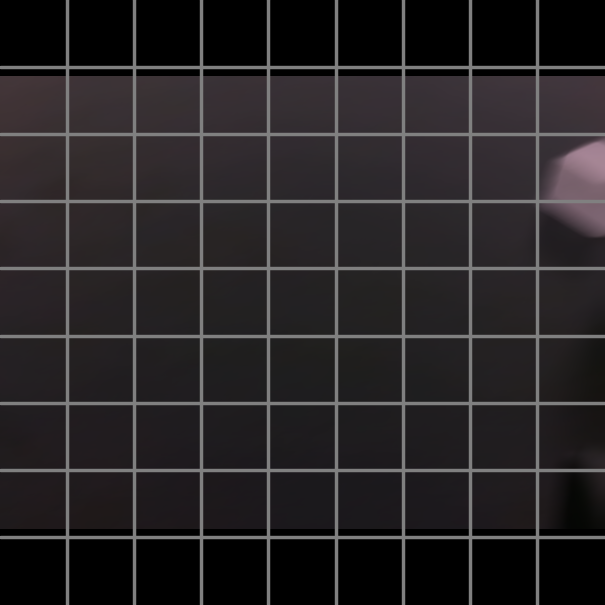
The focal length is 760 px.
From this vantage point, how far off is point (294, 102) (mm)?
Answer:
464 mm
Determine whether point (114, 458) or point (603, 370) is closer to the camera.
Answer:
point (114, 458)
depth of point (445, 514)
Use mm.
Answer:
232 mm
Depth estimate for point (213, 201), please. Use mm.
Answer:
369 mm
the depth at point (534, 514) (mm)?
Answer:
234 mm
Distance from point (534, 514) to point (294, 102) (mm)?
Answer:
306 mm
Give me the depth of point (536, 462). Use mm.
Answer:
250 mm
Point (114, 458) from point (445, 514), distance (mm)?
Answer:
105 mm
